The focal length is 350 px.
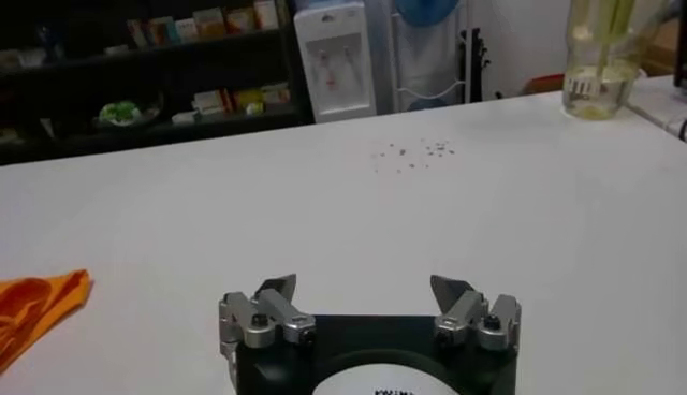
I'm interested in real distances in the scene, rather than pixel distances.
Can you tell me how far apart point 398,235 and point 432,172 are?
130mm

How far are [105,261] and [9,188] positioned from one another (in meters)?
0.42

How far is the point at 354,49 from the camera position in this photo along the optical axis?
1.52 m

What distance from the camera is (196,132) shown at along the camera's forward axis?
2.00m

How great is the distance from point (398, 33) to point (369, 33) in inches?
5.97

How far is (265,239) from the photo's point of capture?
0.40m

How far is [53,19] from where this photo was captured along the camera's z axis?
1.83 m

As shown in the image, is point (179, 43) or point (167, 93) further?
point (167, 93)

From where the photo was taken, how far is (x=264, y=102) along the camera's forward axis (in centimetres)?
188.2

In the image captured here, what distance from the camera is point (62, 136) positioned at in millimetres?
1954

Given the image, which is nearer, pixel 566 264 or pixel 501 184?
pixel 566 264

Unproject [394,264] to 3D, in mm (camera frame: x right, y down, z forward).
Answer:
(45, 63, 338)

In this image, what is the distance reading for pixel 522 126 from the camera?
0.52 m

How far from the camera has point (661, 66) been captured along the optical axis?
1539mm

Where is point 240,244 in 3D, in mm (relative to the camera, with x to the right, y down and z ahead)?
(-122, 52, 402)

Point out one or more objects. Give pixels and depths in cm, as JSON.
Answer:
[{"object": "shirt", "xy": [38, 310], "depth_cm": 34.9}]

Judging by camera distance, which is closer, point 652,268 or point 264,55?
point 652,268

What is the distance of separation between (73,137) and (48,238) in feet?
6.11
